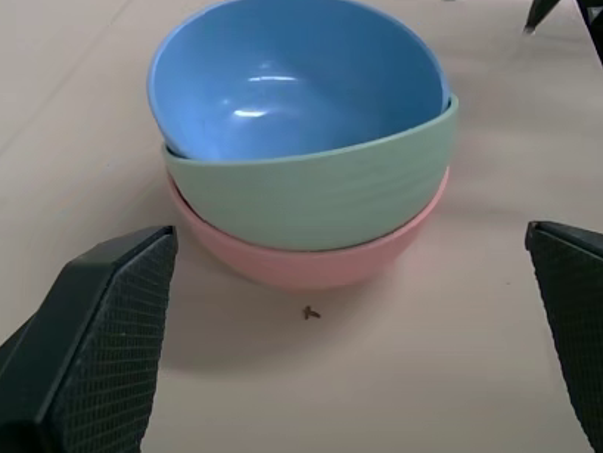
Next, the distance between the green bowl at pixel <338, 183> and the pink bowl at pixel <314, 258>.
approx. 4.0 cm
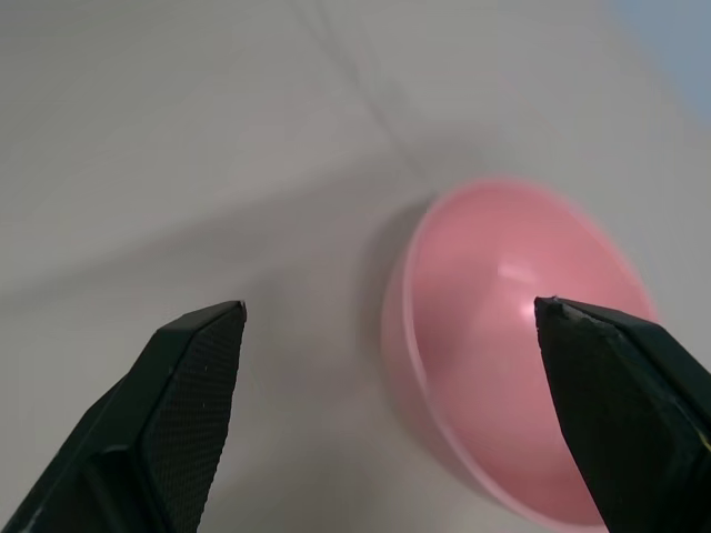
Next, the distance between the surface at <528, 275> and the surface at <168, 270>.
approx. 17.2 cm
